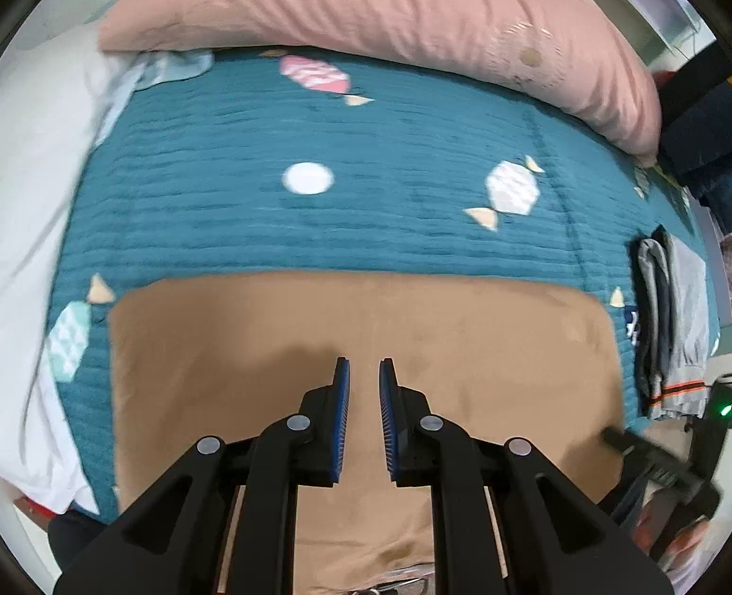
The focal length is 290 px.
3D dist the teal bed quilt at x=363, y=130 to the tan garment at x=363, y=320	20 centimetres
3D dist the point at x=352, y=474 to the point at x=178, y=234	24 centimetres
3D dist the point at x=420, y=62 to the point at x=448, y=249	26 centimetres
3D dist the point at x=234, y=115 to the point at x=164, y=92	14 centimetres
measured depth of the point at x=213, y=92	25 centimetres
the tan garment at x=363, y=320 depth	19 centimetres
